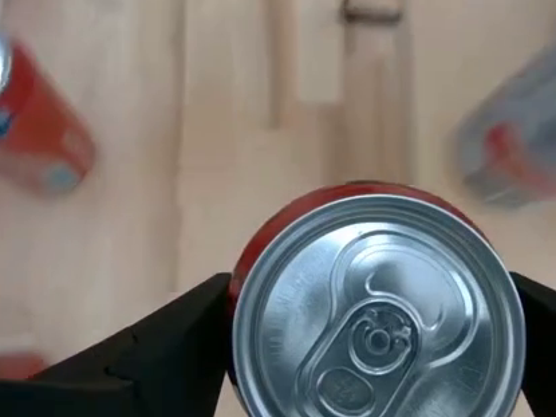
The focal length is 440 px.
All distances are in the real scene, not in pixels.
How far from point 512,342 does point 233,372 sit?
0.174ft

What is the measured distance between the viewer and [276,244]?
0.084 metres

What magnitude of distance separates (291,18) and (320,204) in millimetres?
356

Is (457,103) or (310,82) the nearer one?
(457,103)

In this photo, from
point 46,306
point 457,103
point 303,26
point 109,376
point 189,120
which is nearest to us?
point 109,376

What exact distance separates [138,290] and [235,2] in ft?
0.846

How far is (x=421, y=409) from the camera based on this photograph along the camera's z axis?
7.8 centimetres

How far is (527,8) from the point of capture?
0.796ft

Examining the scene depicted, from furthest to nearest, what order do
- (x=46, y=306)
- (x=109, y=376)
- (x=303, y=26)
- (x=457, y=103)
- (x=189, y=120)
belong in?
(x=303, y=26) > (x=189, y=120) > (x=46, y=306) > (x=457, y=103) > (x=109, y=376)

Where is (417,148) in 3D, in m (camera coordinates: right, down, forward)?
(0.070, -0.030, 0.213)

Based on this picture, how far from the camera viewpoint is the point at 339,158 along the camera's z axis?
36.6 cm

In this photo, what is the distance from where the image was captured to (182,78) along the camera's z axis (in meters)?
0.371

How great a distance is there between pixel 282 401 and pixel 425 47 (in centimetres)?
20.8

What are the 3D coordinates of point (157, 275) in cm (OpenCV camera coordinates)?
(-8.6, 4.9, 32.9)

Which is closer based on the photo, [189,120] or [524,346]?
[524,346]

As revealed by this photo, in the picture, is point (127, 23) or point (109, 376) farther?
point (127, 23)

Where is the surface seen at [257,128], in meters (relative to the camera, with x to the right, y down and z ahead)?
(-0.015, -0.066, 0.366)

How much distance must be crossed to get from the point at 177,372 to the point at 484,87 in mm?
219

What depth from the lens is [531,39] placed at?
9.34 inches

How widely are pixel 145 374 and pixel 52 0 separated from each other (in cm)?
40.0

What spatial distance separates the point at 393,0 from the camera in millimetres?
411

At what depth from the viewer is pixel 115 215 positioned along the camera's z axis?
13.29 inches

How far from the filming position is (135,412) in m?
0.063
